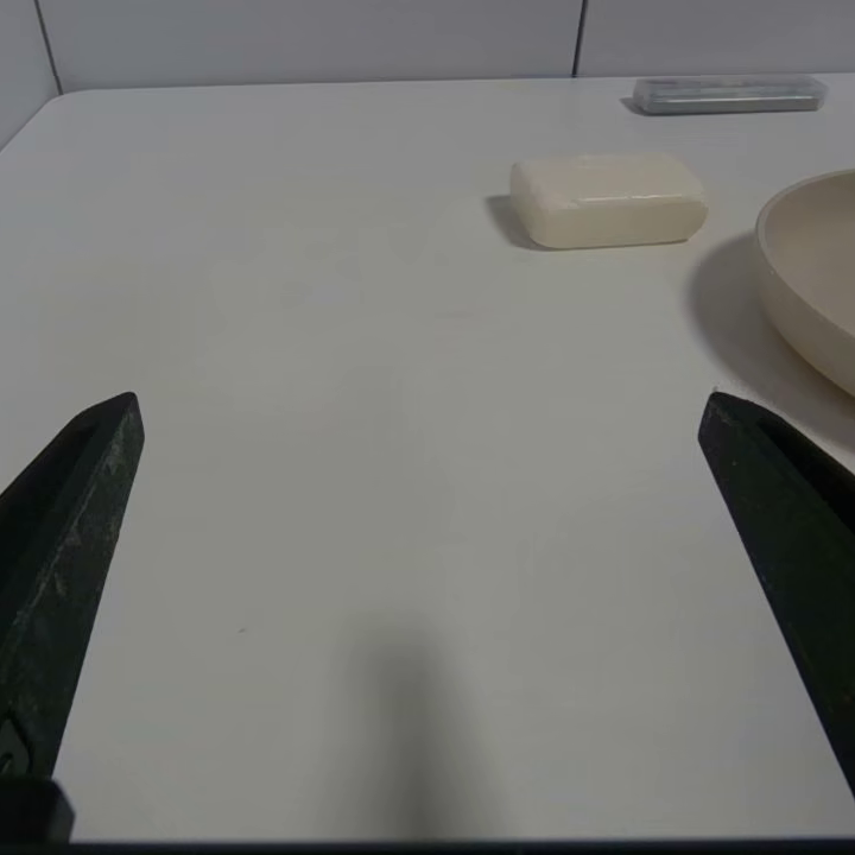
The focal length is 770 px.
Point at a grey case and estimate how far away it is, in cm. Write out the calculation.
Position in the image: (728, 95)
Opposite edges: (630, 97), (825, 92)
Span in the image = √((825 - 630)² + (97 - 92)²) = 195 px
True span ≈ 13.7 cm
Depth = focal length · true span / span in the image = 770 · 13.7 / 195 = 54.1 cm
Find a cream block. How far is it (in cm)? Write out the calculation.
Position in the image: (608, 200)
Opposite edges: (514, 206), (703, 195)
Span in the image = √((703 - 514)² + (206 - 195)²) = 189 px
True span ≈ 9.5 cm
Depth = focal length · true span / span in the image = 770 · 9.5 / 189 = 38.7 cm
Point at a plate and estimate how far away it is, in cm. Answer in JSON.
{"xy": [844, 344], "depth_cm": 28.0}
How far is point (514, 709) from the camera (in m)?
0.220
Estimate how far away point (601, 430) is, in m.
0.300
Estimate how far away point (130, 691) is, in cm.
22.6
